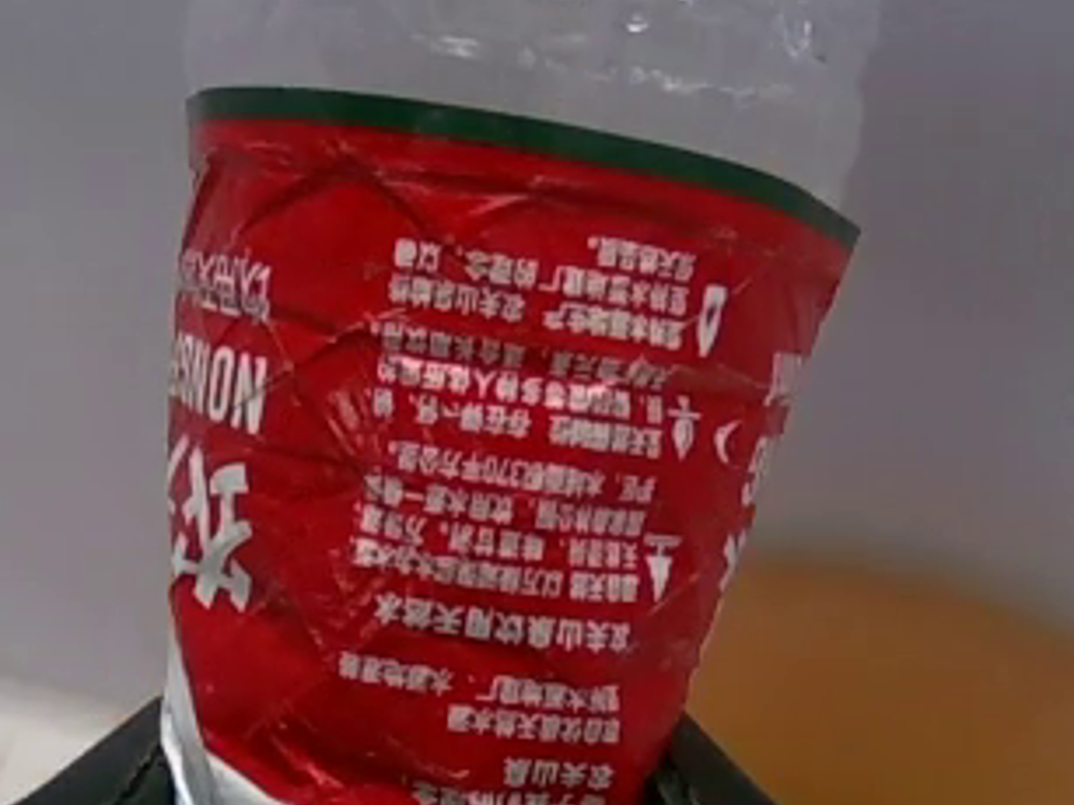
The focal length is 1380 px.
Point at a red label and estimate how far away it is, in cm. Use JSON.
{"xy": [470, 547], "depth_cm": 9.8}
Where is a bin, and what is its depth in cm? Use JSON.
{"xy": [1002, 757], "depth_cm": 41.2}
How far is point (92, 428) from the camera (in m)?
0.58
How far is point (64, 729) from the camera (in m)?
0.70
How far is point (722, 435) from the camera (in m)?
0.10
